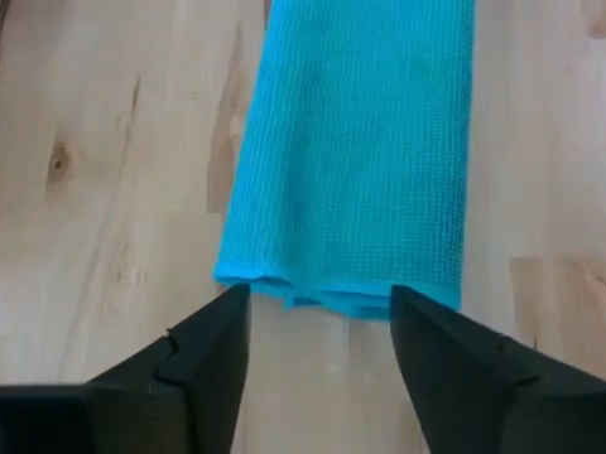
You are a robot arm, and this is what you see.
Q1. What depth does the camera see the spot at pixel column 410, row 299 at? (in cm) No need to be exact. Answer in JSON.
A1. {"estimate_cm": 10}

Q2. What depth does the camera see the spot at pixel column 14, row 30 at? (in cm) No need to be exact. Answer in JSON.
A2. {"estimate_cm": 17}

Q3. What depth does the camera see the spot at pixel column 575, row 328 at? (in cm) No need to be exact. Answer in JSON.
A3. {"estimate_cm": 14}

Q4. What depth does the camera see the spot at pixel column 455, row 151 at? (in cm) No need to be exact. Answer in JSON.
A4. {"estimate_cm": 14}

